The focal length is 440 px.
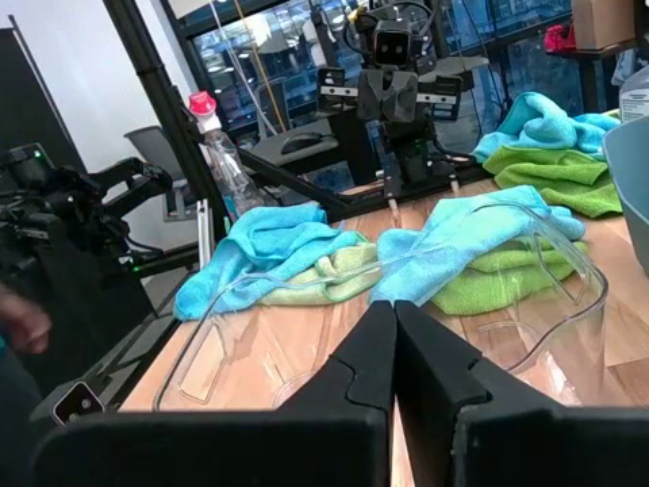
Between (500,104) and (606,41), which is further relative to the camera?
(500,104)

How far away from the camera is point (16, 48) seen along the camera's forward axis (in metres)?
2.353

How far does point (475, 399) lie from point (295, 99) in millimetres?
3883

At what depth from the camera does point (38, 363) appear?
229.0 centimetres

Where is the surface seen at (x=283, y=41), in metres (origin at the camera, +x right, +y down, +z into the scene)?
(-0.328, -1.633, 3.559)

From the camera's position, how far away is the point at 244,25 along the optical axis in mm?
3603

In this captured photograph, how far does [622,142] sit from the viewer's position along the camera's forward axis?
36.6 centimetres

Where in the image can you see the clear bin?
[509, 318]

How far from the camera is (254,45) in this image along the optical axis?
3630mm

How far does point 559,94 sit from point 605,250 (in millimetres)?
3469

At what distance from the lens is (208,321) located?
582 millimetres

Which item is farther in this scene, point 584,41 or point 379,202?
point 584,41

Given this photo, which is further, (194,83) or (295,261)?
(194,83)

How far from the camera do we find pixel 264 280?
578 mm

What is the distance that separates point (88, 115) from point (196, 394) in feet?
10.217

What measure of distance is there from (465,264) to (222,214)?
1.688 ft

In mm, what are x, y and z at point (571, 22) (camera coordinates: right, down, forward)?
(1494, -1341, 2532)

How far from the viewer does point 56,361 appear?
2.372 m
